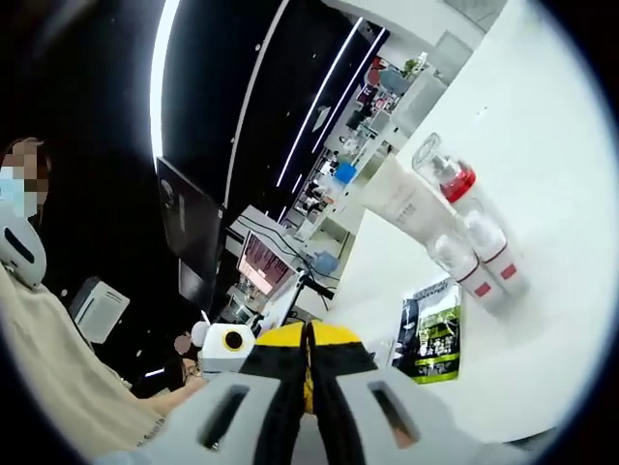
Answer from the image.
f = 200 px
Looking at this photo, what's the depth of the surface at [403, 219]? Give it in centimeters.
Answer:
Approximately 18.1 cm
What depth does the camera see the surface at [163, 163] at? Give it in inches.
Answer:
Approximately 21.0 in
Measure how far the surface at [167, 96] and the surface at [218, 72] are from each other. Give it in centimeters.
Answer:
Approximately 66.8 cm
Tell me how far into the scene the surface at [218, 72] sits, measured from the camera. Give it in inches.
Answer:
Approximately 63.8 in
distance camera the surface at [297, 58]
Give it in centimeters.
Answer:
Approximately 252.7 cm
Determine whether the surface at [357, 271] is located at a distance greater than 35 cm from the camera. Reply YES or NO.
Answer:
YES
